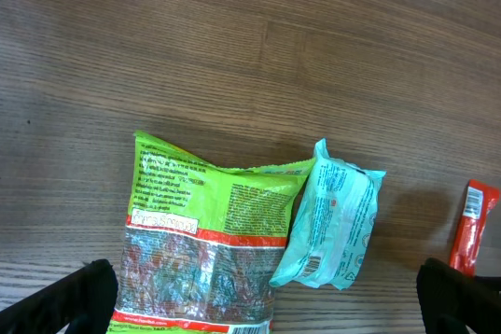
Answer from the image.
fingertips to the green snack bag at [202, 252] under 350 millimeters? yes
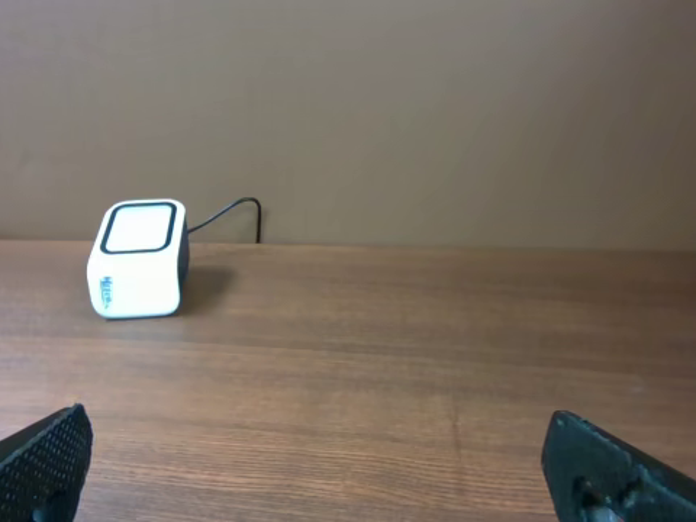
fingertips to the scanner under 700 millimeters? yes
